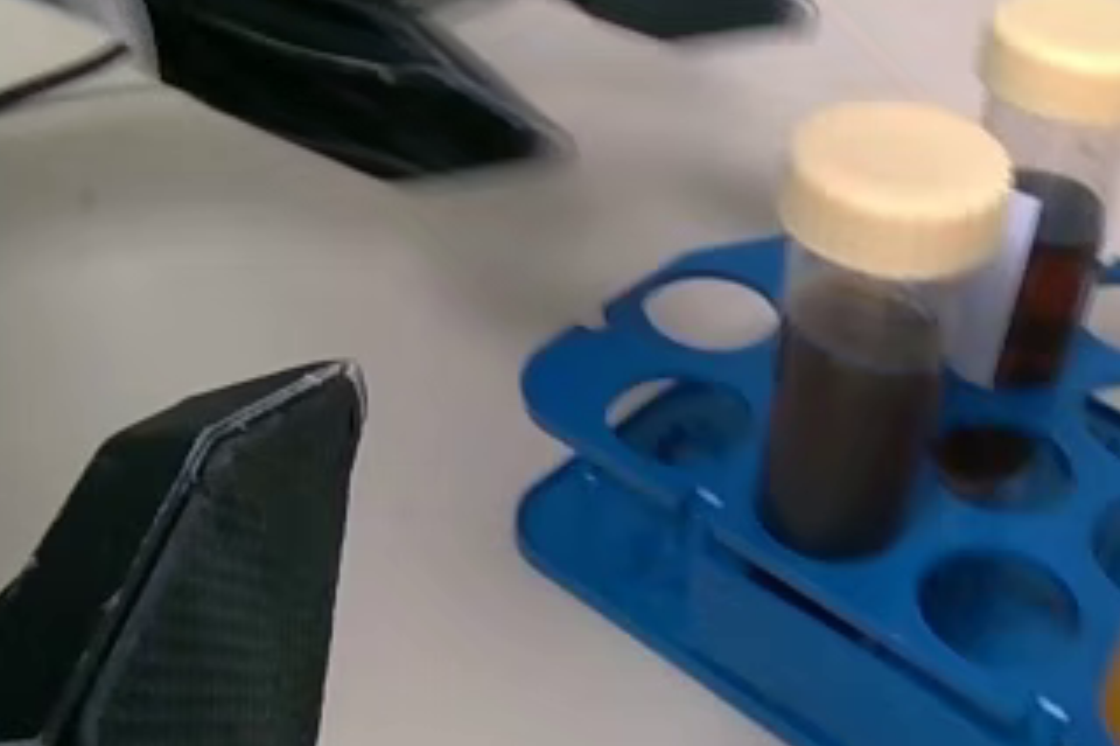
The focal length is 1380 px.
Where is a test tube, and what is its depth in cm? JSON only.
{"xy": [897, 190], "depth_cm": 18.6}
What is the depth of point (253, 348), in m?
0.327
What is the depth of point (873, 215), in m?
0.183
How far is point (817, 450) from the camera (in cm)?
21.1
